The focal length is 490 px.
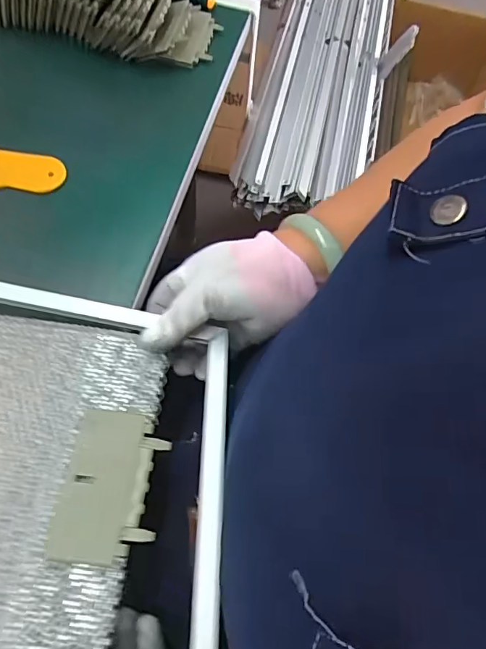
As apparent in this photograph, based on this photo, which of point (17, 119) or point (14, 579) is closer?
point (14, 579)

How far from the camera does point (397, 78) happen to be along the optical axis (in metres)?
1.051

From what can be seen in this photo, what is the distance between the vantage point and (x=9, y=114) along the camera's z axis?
1.428ft

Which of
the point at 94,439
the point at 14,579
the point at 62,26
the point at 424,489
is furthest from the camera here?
the point at 62,26

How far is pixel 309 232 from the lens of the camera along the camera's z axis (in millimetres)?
331

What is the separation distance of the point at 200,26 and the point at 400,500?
20.22 inches

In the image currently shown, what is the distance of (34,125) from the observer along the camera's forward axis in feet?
1.428

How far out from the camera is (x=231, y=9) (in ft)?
1.756

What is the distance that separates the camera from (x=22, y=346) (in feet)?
1.098

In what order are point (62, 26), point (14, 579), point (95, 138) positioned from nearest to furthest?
point (14, 579) → point (95, 138) → point (62, 26)

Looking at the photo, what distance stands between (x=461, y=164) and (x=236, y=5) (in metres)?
0.458

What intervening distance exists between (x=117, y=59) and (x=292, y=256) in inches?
12.54

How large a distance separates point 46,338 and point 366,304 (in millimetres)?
229

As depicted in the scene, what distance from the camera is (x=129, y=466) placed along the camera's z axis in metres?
0.300

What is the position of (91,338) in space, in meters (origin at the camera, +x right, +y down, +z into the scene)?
(-0.105, 0.009, 0.340)

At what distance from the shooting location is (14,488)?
295mm

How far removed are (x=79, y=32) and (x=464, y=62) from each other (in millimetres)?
918

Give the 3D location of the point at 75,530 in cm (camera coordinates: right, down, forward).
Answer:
(-9.4, 11.6, 28.2)

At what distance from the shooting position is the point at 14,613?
10.45 inches

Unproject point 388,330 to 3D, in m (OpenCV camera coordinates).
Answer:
(0.057, 0.002, 0.190)

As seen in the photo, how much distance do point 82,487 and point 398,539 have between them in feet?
0.660

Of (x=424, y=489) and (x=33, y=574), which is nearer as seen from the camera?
(x=424, y=489)

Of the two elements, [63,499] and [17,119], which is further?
[17,119]
